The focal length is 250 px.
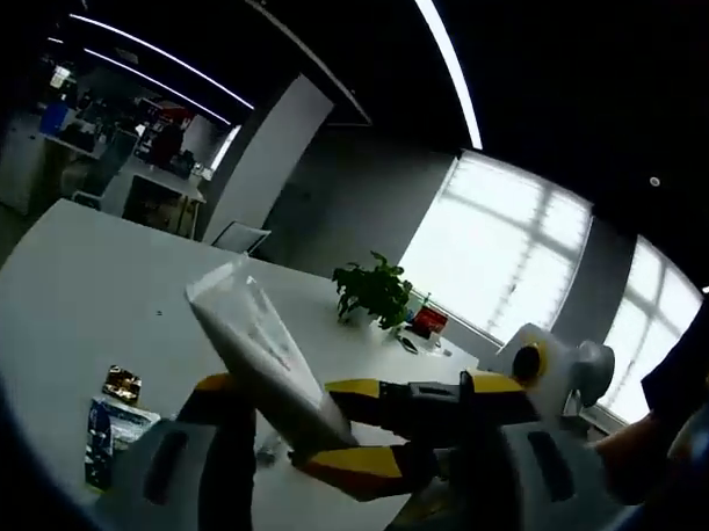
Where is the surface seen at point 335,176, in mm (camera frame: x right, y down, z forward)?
(-271, -1272, 3352)

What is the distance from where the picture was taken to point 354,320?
1092 mm

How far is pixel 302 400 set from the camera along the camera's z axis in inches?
3.35

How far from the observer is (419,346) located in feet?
4.24

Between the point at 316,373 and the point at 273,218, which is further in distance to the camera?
the point at 273,218

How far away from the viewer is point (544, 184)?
6.521 feet

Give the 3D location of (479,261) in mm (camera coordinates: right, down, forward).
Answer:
(1283, -40, 2280)

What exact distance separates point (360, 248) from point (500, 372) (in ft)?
9.17

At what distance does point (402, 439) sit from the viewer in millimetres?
463

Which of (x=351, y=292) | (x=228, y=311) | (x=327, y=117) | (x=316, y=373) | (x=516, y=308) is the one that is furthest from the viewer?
(x=327, y=117)

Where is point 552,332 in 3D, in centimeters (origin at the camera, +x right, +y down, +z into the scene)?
(187.2, 63.9, 168.7)

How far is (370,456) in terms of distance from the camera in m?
0.09

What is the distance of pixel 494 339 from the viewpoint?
203.9cm

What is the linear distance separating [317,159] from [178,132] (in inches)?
94.94

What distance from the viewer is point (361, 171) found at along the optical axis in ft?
10.37

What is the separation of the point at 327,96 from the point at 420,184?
5.968 ft

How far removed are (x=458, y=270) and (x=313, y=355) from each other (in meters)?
2.09

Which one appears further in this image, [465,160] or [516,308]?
[465,160]

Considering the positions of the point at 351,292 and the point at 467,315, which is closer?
the point at 351,292

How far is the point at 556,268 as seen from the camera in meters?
1.83

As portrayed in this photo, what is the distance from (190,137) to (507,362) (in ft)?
21.18

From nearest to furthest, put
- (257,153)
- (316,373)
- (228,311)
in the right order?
1. (228,311)
2. (316,373)
3. (257,153)

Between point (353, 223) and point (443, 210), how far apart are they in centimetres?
112.0
